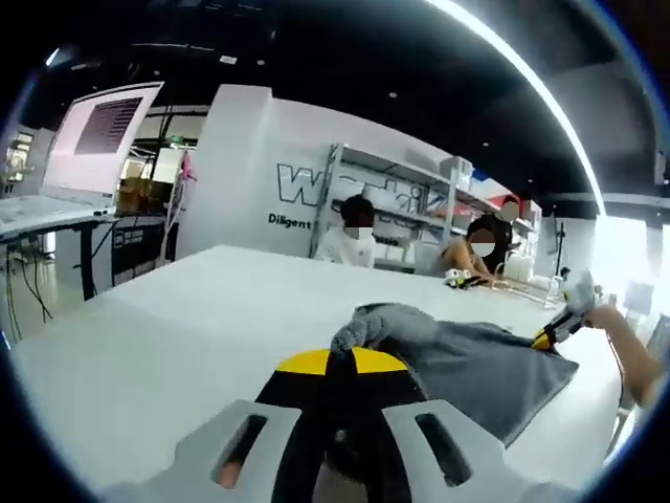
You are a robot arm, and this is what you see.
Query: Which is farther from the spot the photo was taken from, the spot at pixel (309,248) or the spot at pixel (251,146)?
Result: spot at pixel (309,248)
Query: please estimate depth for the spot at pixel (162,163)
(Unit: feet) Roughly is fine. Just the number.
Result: 8
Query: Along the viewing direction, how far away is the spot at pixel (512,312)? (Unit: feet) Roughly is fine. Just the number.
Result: 2
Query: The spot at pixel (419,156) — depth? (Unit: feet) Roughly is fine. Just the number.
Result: 10
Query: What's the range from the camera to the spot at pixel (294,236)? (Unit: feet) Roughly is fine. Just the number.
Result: 9
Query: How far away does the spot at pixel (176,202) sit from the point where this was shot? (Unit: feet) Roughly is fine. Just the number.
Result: 6
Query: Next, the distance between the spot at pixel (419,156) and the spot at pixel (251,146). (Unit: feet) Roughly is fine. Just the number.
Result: 8
